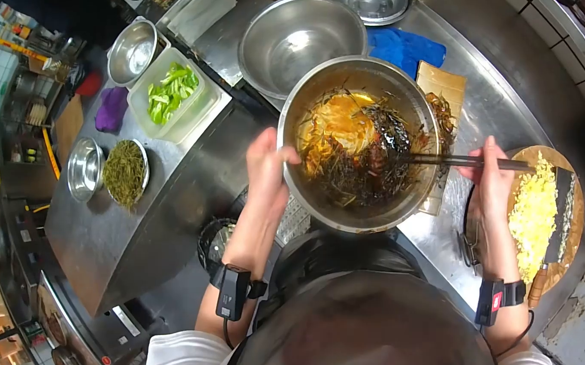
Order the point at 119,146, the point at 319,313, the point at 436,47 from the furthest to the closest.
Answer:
the point at 119,146
the point at 436,47
the point at 319,313

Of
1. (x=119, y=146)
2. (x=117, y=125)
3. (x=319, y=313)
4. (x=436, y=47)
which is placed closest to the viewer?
(x=319, y=313)

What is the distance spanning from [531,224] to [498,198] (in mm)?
241

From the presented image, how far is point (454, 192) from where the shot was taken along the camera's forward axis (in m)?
0.53

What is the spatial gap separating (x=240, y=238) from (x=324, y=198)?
0.518 feet

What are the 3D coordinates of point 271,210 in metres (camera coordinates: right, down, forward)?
(-0.028, 0.036, 0.345)

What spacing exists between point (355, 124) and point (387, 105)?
72 millimetres

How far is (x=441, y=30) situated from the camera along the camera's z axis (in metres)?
0.52

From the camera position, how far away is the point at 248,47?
1.775 feet

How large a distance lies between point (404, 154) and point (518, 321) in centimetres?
34.8

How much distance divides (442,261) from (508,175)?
32.9 centimetres

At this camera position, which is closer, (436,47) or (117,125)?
(436,47)

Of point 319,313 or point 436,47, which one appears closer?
point 319,313

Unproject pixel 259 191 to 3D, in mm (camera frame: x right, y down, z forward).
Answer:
(-42, 11, 333)

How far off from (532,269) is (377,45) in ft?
2.09

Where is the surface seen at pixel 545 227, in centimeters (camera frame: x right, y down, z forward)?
(53.3, 8.9, 35.7)

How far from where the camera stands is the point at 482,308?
25.6 centimetres

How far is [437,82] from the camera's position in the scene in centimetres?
50.6

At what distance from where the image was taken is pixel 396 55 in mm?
521

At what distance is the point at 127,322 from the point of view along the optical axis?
119.5 cm

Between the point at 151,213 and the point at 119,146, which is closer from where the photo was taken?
the point at 119,146

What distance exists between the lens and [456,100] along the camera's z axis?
1.627 feet

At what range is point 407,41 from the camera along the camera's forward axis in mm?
532
